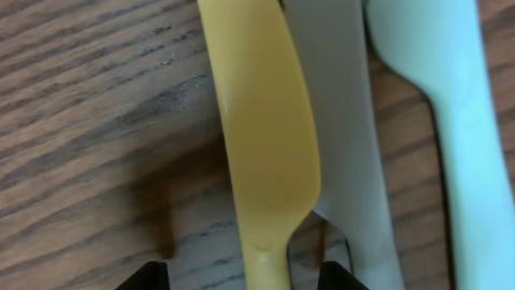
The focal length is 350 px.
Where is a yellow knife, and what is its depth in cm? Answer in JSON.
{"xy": [261, 141], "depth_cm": 8.8}
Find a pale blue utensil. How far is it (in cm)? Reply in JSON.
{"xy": [454, 151], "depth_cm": 8.7}
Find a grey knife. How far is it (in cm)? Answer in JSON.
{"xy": [343, 141], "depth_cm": 8.9}
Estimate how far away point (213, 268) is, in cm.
10.4
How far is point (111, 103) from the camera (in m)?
0.088
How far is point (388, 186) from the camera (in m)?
0.093
